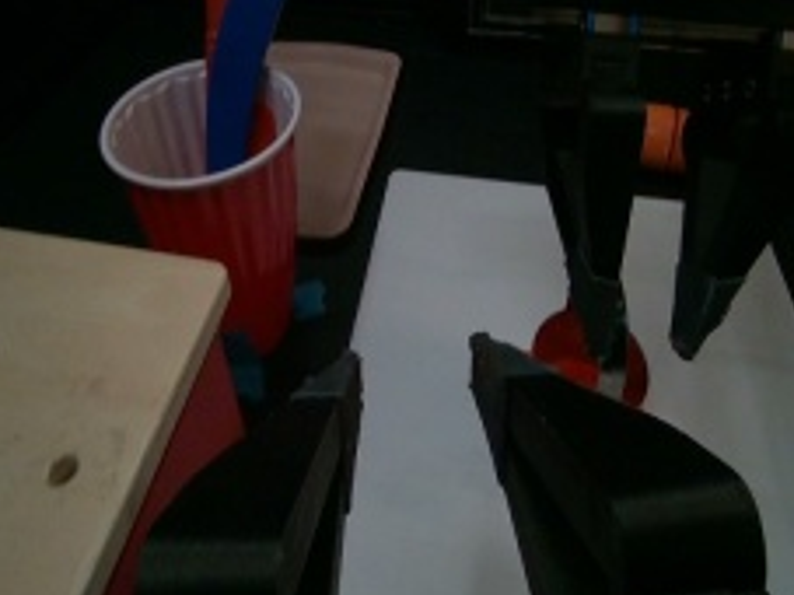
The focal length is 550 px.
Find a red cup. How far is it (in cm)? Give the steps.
Location: (243, 218)
Opposite edges: (135, 203), (296, 208)
Size in the image = √((296 − 135)² + (208 − 203)²) = 161 px
Real size ≈ 7.7 cm
Distance from the camera = focal length × real size ÷ size in the image = 550 × 7.7 ÷ 161 = 26.3 cm
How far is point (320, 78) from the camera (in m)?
0.499
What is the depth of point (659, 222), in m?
0.373
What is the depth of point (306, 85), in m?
0.494
